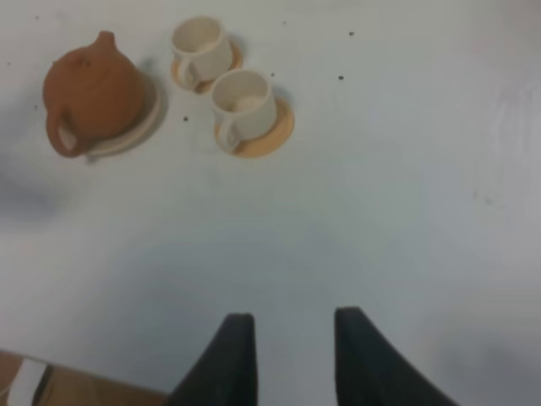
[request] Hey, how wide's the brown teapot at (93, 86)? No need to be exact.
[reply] 95mm
